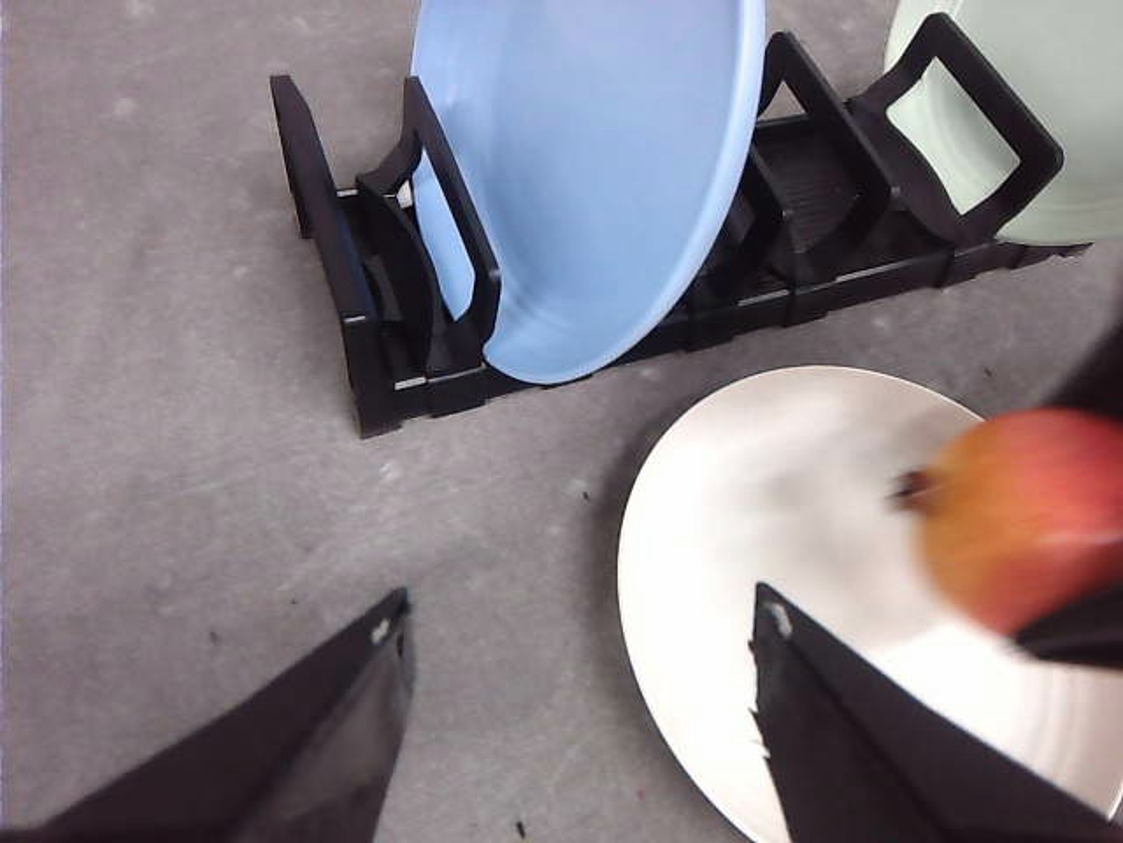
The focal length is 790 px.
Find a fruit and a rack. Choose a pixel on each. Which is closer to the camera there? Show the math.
Fruit: at (1020, 501), depth ≈ 20.8 cm
Rack: at (816, 209), depth ≈ 42.5 cm
Compare the depths: 20.8 < 42.5
Closer: fruit
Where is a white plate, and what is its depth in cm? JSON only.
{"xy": [765, 487], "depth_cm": 34.4}
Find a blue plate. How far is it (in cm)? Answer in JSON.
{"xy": [599, 118], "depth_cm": 29.7}
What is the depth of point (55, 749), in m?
0.26
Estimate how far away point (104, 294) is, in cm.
34.0
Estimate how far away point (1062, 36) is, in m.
0.40
